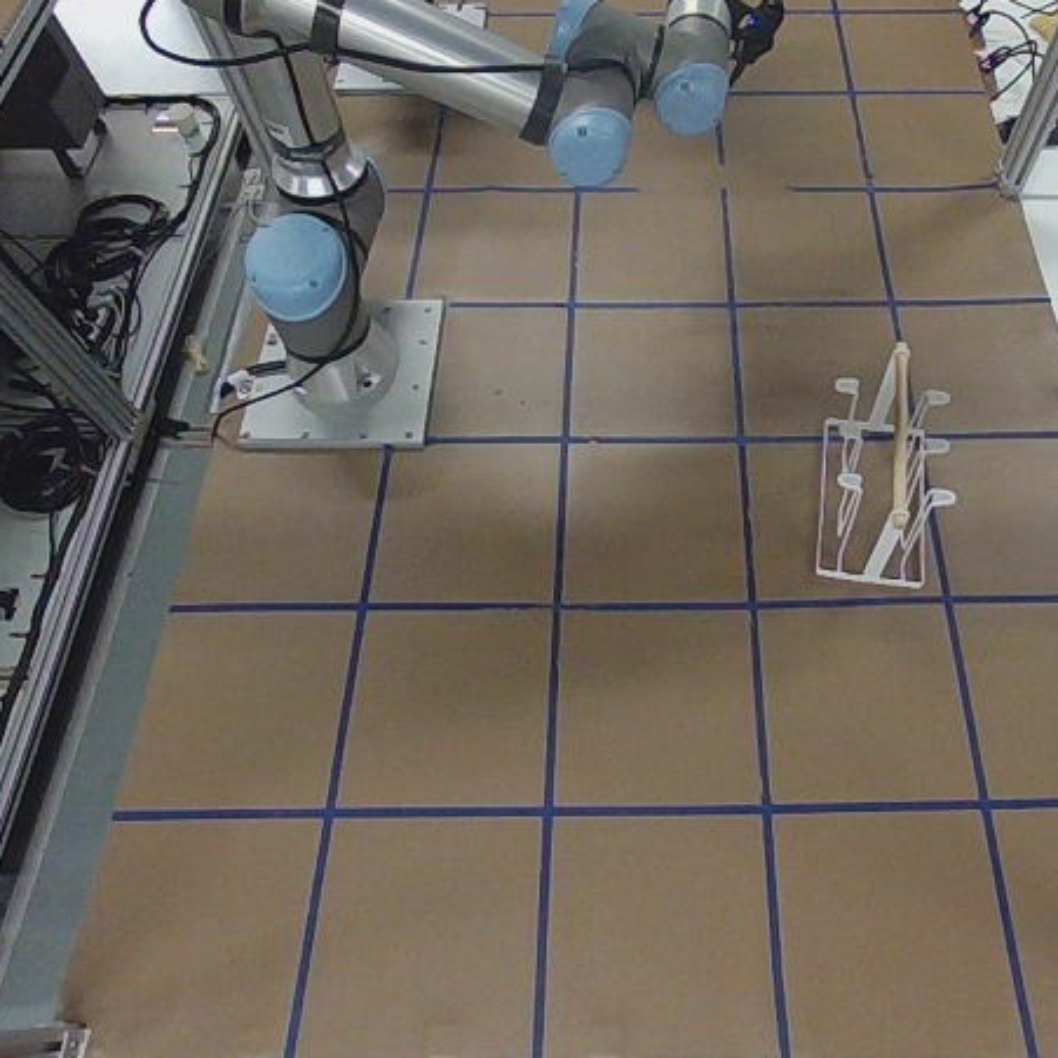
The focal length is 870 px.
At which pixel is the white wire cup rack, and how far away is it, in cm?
(871, 468), 115.1 cm
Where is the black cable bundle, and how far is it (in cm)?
(90, 275), 215.1 cm
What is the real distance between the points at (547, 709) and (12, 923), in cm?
136.6
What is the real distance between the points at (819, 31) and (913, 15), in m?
0.19
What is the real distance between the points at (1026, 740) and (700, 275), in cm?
78.3
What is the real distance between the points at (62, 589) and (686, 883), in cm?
153.7
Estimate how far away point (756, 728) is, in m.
0.98
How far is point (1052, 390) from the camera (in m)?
1.21
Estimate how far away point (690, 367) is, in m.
1.24
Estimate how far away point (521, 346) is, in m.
1.26
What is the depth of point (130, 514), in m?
2.04
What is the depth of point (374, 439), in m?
1.18
